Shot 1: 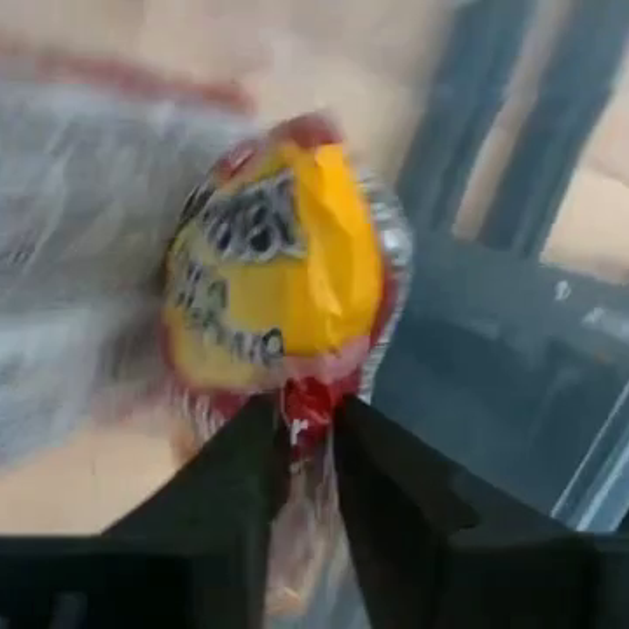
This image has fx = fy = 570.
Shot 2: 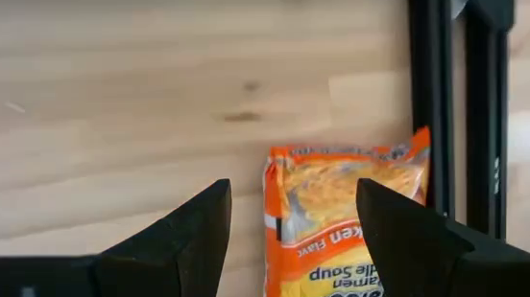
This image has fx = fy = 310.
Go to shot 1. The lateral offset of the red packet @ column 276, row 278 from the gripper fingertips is 7mm to the left.
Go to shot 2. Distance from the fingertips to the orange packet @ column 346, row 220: 98mm.
